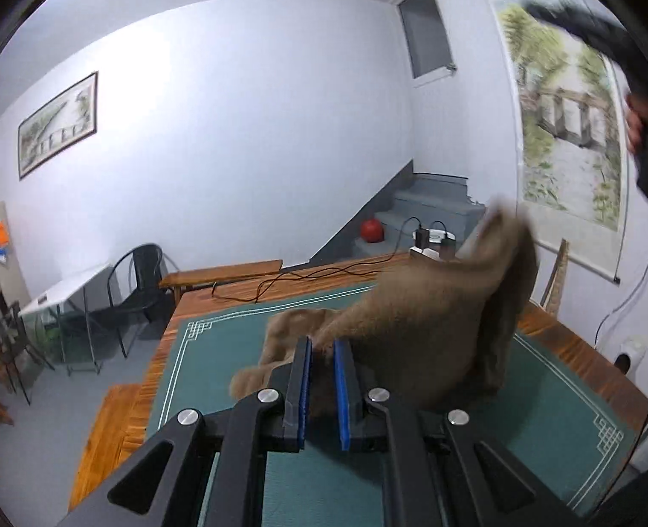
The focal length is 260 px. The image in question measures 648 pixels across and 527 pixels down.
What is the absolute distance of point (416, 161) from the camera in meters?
2.259

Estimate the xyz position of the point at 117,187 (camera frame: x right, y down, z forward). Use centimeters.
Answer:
(-168.5, -64.6, 158.9)

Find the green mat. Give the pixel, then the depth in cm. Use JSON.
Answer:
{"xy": [224, 340], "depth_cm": 56.2}

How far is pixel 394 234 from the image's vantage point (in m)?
2.053

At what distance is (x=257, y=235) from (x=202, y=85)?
53.86 inches

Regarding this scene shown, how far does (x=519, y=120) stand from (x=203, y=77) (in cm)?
223.6

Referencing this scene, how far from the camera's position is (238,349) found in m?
0.529

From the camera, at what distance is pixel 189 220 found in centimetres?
188.1

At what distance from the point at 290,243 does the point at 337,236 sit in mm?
416

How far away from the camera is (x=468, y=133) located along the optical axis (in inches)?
59.86

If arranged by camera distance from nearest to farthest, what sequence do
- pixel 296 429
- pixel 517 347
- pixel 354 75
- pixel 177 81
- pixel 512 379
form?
pixel 296 429 → pixel 512 379 → pixel 517 347 → pixel 177 81 → pixel 354 75

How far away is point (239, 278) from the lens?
5.649 feet

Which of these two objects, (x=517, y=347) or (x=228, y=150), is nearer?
(x=517, y=347)

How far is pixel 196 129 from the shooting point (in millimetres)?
1674

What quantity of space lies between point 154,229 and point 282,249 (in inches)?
43.40

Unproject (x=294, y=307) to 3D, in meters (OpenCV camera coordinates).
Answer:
(-0.078, 0.115, 0.678)

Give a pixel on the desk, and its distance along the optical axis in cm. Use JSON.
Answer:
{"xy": [250, 293], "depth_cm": 78.1}

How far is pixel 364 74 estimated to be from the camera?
6.193 feet

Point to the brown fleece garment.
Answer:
[416,327]

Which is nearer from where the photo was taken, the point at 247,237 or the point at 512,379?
the point at 512,379
